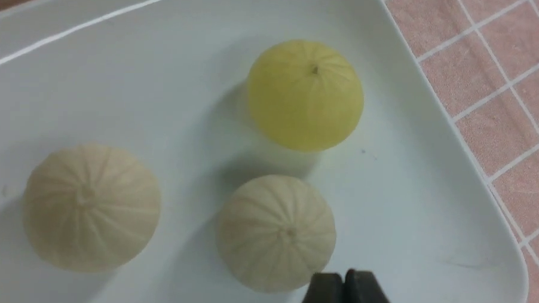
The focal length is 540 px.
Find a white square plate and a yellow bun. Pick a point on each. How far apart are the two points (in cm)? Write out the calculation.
White square plate: pixel (442, 217), depth ≈ 28.0 cm
Yellow bun: pixel (306, 94), depth ≈ 23.4 cm
Gap in the image plane ≈ 9.0 cm
Depth gap = 28.0 - 23.4 = 4.6 cm
Straight-line distance = √(gap in the image plane² + depth gap²) = √(9.0² + 4.6²) = 10.1 cm
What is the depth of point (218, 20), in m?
0.269
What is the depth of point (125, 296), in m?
0.230
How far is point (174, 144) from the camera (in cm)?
24.9
